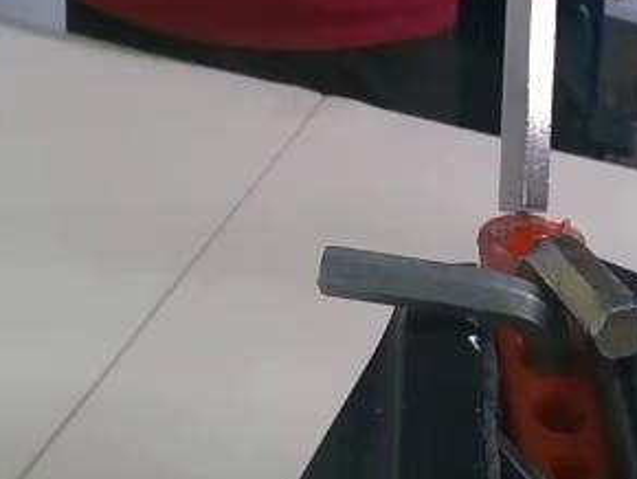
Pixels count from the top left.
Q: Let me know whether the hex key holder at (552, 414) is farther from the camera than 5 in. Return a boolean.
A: false
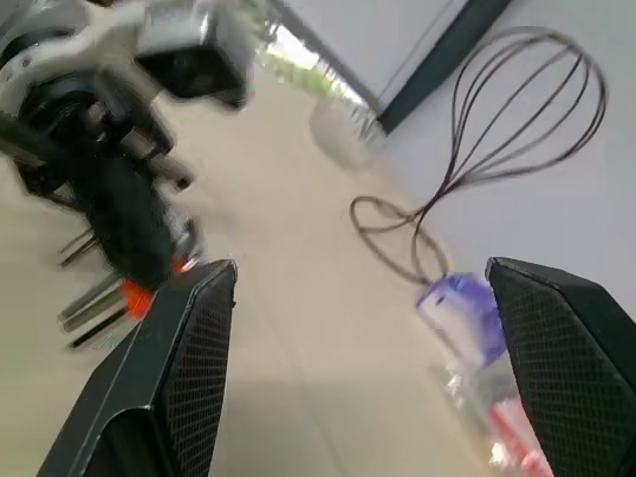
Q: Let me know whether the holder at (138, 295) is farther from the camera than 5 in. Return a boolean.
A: true
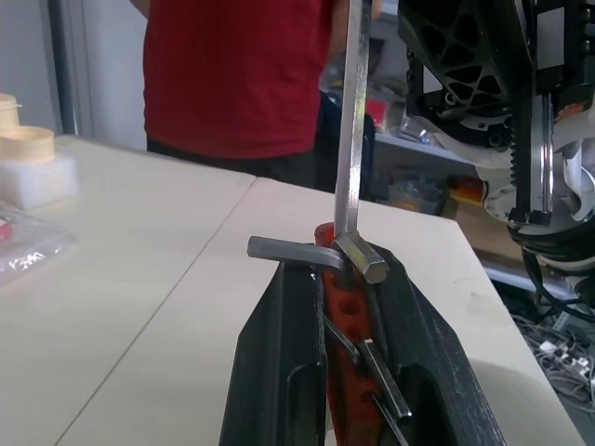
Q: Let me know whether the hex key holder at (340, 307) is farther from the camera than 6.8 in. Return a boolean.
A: false
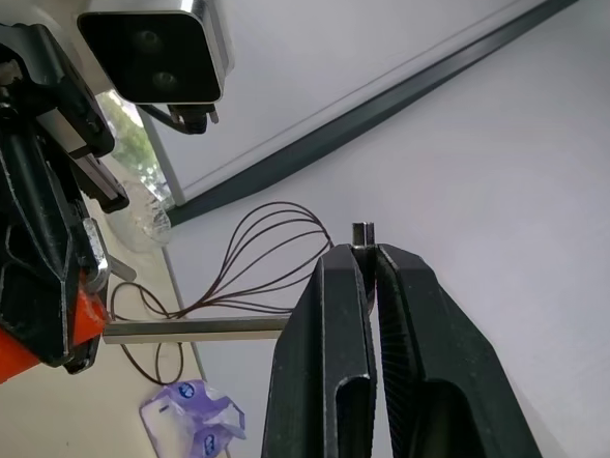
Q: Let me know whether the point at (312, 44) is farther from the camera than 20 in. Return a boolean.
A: true
